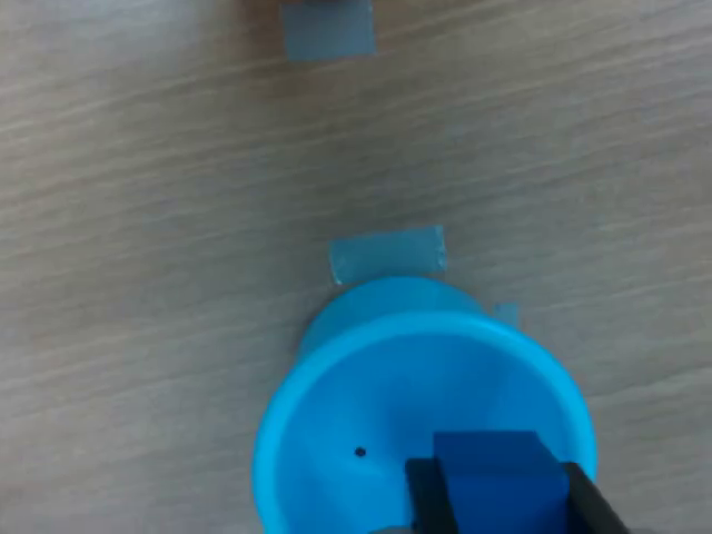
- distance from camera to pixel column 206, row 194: 25.0 centimetres
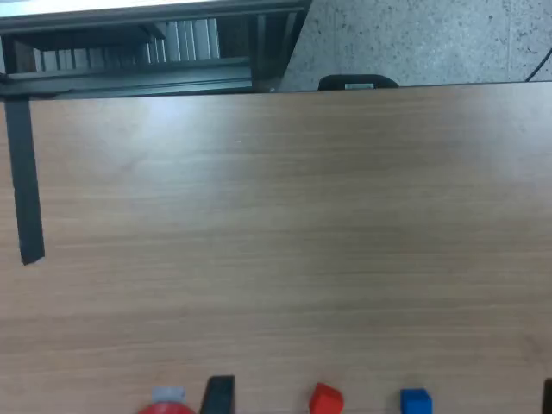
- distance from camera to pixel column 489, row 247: 53.5 centimetres
